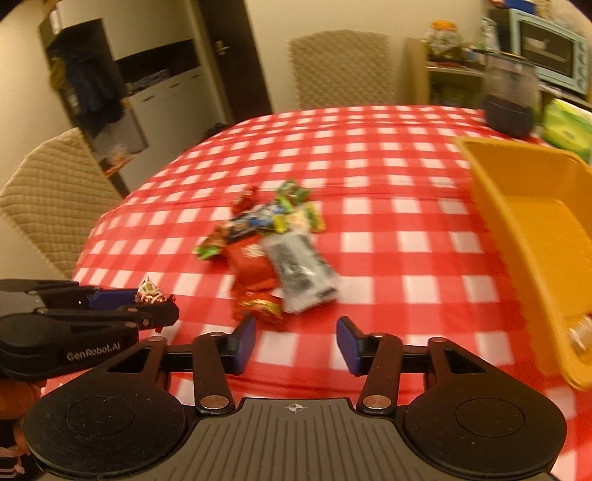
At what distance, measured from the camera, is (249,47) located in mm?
2285

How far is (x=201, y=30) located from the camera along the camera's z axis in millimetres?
2128

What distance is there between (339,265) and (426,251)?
8.2 centimetres

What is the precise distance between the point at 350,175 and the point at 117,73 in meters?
2.219

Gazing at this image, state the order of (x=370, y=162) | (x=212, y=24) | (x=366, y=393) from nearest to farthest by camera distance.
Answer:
(x=366, y=393) < (x=370, y=162) < (x=212, y=24)

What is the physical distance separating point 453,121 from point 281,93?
3.554 ft

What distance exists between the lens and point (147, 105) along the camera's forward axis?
1.818 meters

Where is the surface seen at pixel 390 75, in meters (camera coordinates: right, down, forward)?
(0.389, -0.730, 0.901)

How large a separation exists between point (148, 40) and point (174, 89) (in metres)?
0.594

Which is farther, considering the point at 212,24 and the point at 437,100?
the point at 212,24

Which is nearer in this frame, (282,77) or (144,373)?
(144,373)

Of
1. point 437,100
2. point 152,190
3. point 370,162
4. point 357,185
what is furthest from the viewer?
point 437,100

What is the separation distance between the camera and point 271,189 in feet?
1.145

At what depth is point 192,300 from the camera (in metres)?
0.246

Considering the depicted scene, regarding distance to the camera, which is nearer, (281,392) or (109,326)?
(109,326)

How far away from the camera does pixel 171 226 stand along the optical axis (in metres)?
0.341

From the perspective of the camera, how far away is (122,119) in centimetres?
171.5

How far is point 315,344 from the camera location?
0.193 metres

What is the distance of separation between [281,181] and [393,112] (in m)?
0.338

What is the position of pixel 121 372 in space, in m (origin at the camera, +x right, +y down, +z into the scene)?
(-0.052, 0.035, 0.066)

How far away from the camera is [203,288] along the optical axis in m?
0.254

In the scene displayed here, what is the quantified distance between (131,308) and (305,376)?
124 millimetres

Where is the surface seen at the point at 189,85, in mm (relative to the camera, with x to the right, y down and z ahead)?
(-1060, -1717, 2260)
